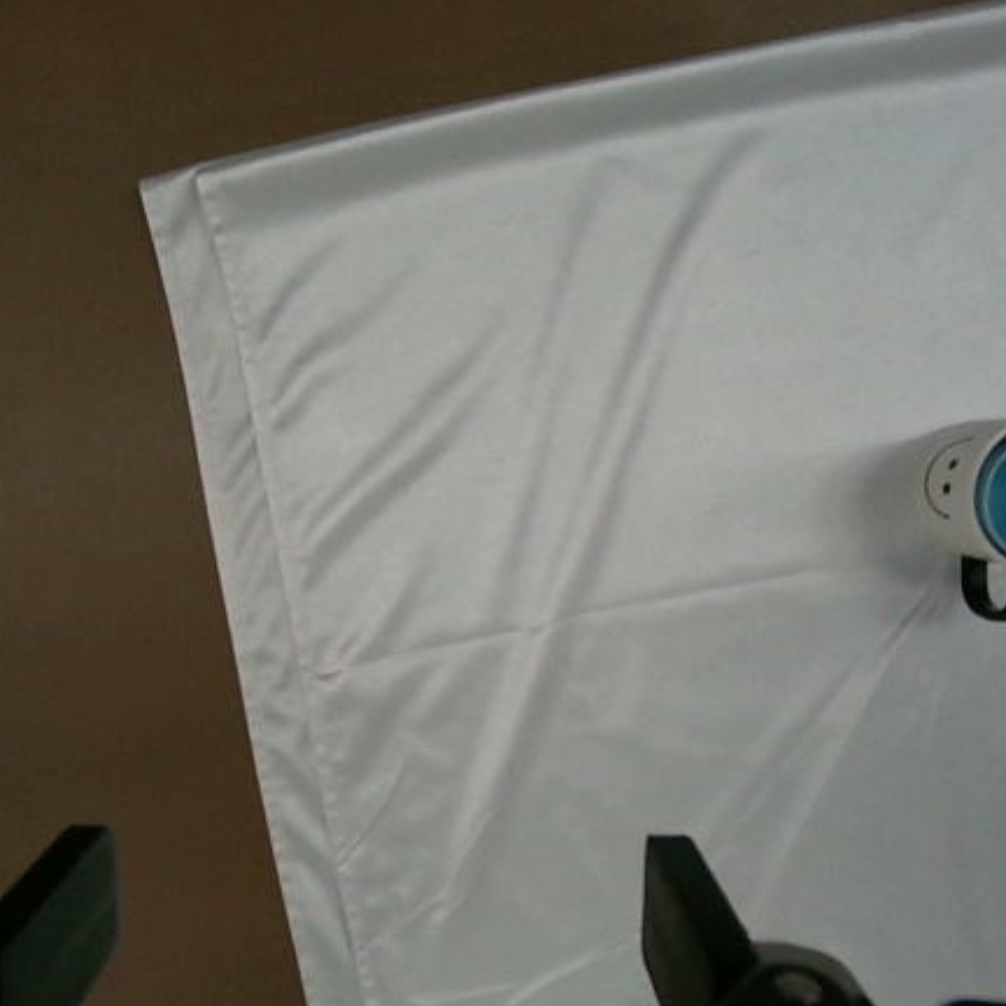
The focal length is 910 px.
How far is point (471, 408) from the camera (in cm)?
60.2
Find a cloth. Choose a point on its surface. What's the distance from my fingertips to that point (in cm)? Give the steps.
Where the fingertips would meet: pixel (381, 875), depth ~ 16.4 cm
Cloth: pixel (567, 373), depth ~ 59.6 cm
Forward = object depth - fingertip depth = 59.6 - 16.4 = 43.2 cm
Right of the fingertips ~ 9.5 cm
Down from the fingertips ~ -16.8 cm
Straight-line distance = sqrt(forward**2 + right**2 + down**2) = sqrt(43.2**2 + 9.5**2 + (-16.8)**2) = 47.3 cm
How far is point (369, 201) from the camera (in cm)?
59.1
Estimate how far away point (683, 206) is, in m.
0.581
